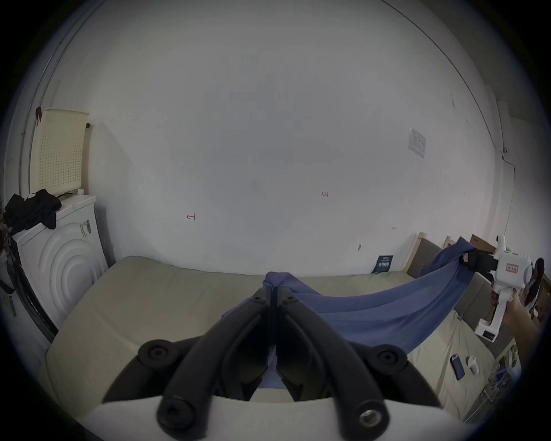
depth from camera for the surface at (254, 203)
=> Around 0.753m.
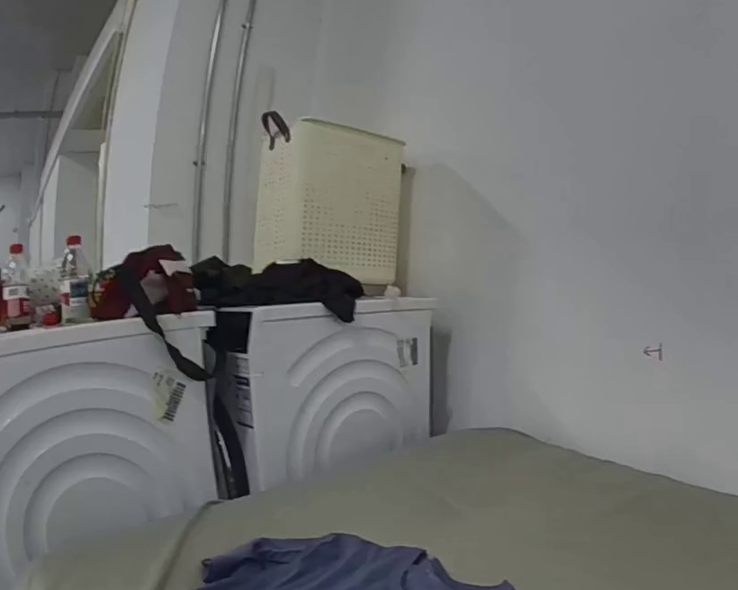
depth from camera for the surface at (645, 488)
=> Around 0.829m.
